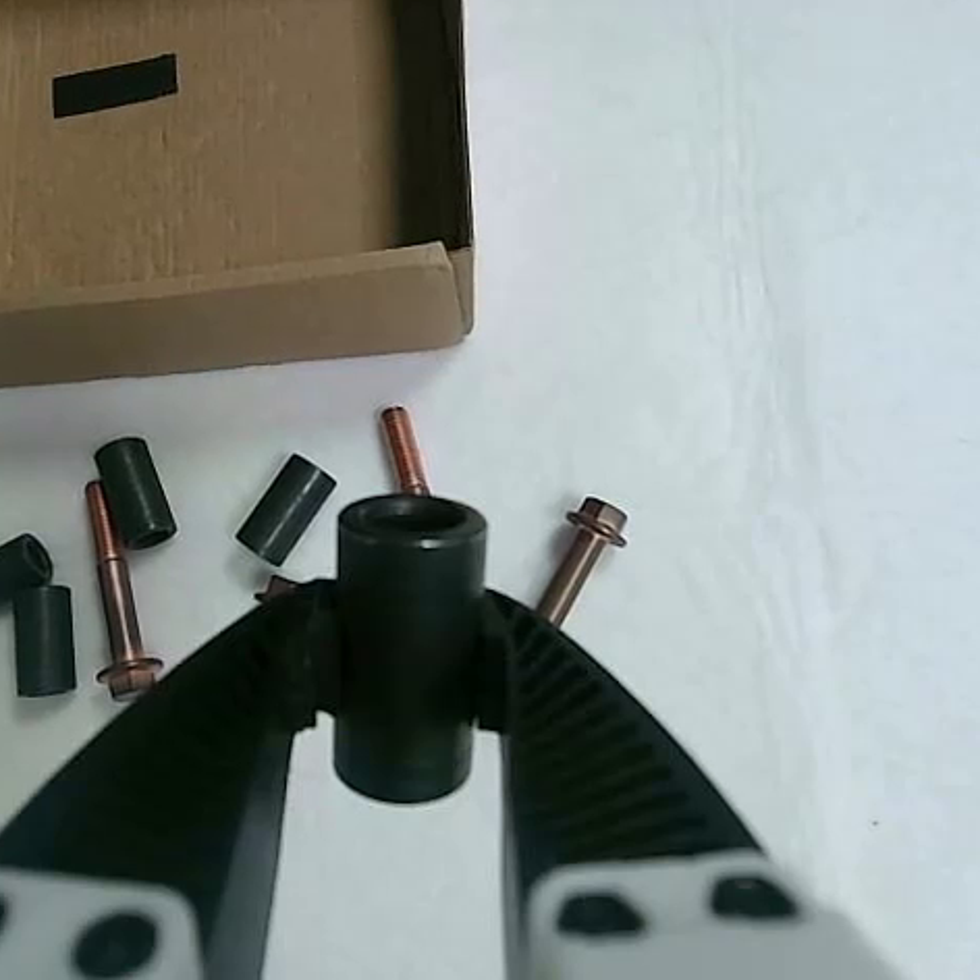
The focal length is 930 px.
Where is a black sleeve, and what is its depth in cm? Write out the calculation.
Position in the image: (410, 586)
Opposite edges: (404, 802), (412, 495)
Size in the image = √((412 - 404)² + (802 - 495)²) = 307 px
True size ≈ 4.4 cm
Distance from the camera = focal length × true size / size in the image = 930 × 4.4 / 307 = 13.3 cm
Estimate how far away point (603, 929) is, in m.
0.076
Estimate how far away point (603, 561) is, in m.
0.292
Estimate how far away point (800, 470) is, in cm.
29.2
